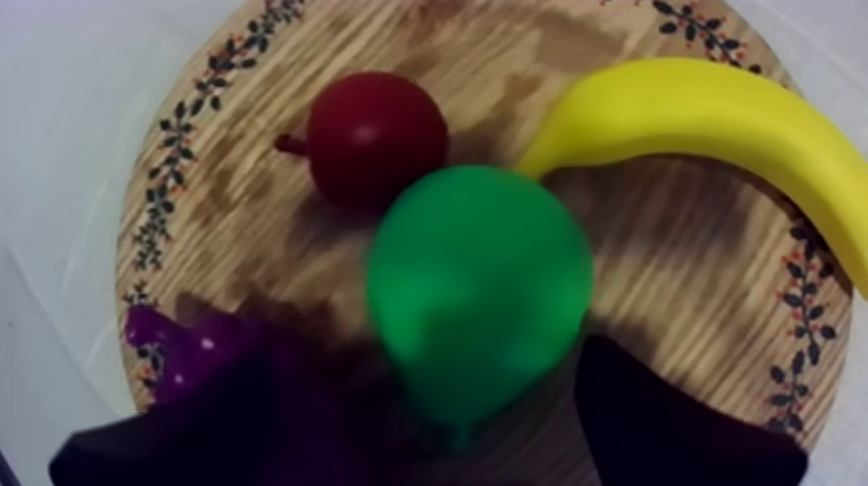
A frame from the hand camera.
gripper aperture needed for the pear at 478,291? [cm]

Close to 6.3 cm.

